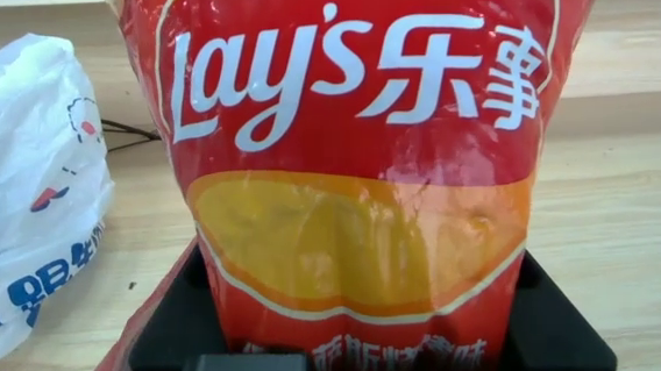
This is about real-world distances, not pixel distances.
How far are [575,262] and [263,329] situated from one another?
10.09 inches

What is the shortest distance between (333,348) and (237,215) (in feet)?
0.10

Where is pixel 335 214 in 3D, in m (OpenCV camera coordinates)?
(0.001, 0.005, 0.061)

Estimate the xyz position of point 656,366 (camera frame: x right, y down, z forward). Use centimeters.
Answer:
(16.3, 9.1, 19.1)

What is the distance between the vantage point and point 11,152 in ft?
0.74

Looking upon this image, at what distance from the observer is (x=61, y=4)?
1.143 ft

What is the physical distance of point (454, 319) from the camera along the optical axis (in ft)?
0.21

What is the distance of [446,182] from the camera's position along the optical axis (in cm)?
6.1

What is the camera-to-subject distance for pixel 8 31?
405mm

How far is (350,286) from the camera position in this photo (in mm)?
64

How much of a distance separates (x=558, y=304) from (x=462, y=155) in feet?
0.14

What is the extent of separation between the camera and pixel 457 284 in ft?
0.21

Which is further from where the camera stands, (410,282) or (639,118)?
(639,118)

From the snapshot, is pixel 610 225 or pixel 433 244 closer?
pixel 433 244

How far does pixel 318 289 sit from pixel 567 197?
0.32m

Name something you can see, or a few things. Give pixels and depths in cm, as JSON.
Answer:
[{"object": "shopping bag", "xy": [21, 213], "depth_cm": 21.8}, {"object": "chip bag", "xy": [359, 178], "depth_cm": 6.0}]

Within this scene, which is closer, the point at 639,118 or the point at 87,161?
the point at 87,161

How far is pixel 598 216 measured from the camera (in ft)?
0.96
